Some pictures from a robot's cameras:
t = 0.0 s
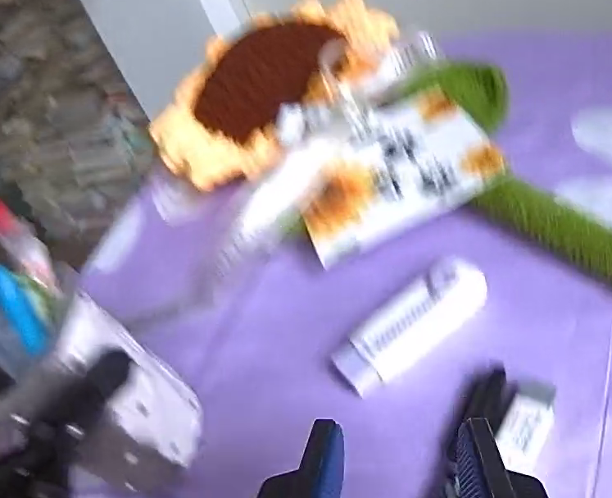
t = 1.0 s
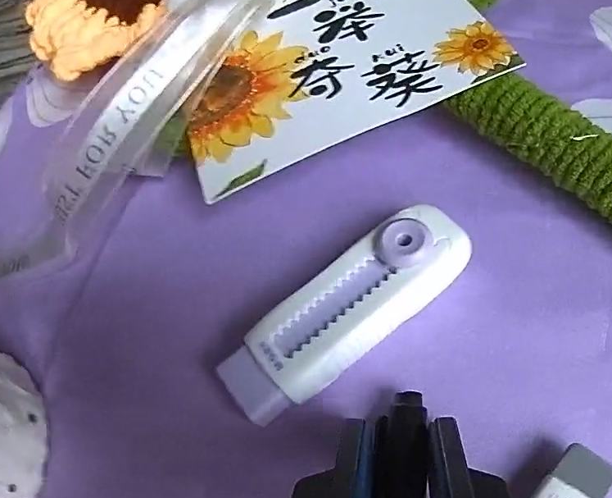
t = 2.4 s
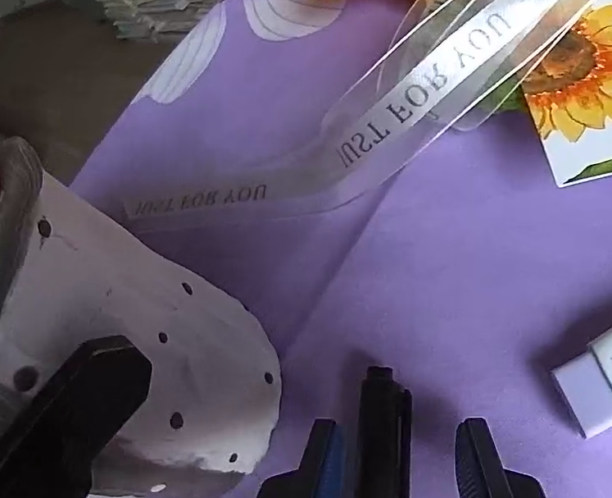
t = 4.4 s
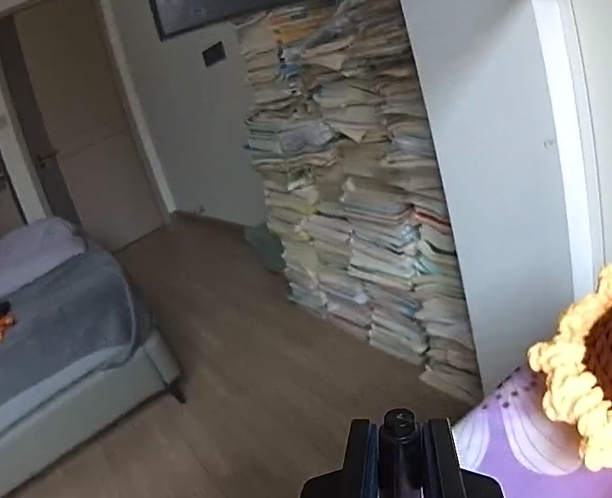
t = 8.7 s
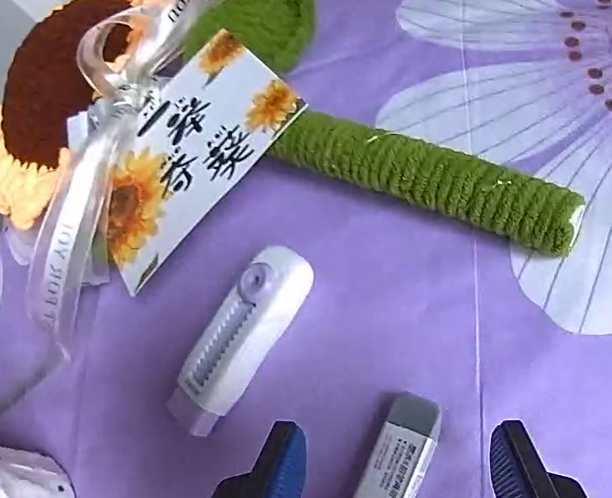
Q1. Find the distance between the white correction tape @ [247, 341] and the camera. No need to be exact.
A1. approx. 18 centimetres

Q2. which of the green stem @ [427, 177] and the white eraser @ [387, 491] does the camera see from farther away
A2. the green stem

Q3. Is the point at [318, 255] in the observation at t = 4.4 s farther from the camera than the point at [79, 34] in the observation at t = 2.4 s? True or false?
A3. false

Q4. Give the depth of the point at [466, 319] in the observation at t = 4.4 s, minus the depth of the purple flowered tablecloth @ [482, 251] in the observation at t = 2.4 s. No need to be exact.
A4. 86 centimetres

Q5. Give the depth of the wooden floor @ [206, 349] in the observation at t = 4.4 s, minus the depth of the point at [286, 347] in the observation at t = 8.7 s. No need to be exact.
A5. 153 centimetres

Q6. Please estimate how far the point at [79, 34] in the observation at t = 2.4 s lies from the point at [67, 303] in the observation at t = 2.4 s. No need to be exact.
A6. approx. 211 centimetres

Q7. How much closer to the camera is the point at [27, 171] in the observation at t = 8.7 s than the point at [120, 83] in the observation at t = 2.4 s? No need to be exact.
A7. 108 centimetres

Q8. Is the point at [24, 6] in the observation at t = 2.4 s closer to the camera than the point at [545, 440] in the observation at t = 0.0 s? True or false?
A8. false

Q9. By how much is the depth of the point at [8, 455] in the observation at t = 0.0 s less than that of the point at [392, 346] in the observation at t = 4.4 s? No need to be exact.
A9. 118 centimetres

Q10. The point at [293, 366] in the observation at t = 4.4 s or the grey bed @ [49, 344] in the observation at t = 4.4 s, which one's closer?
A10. the grey bed @ [49, 344] in the observation at t = 4.4 s

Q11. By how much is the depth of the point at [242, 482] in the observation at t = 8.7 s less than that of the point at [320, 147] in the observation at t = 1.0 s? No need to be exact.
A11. 6 centimetres

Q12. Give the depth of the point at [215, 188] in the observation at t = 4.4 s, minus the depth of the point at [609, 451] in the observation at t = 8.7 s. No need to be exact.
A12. 281 centimetres

